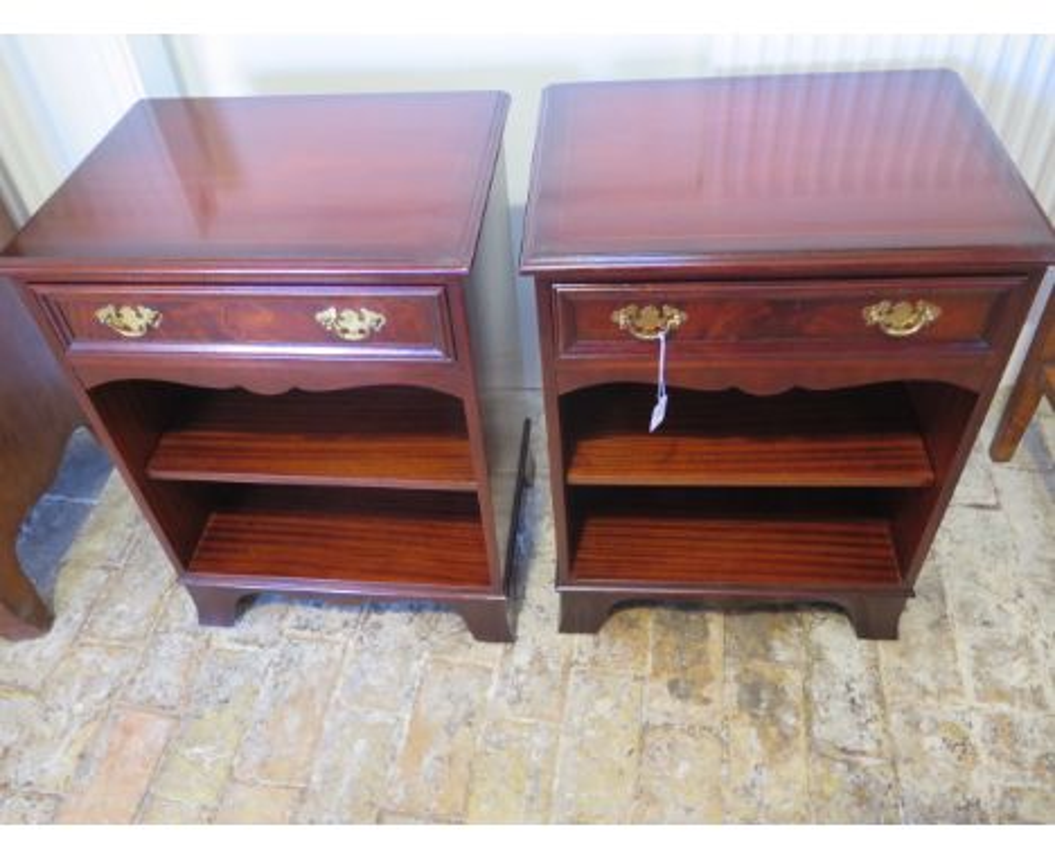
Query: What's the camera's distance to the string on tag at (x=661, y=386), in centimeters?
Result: 128.3 cm
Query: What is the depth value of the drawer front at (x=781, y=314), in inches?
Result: 48.3 in
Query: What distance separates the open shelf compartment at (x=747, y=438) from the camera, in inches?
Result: 56.8 in
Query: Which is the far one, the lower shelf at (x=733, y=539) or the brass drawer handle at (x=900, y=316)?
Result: the lower shelf
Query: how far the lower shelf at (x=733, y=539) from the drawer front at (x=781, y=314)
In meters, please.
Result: 0.404 m
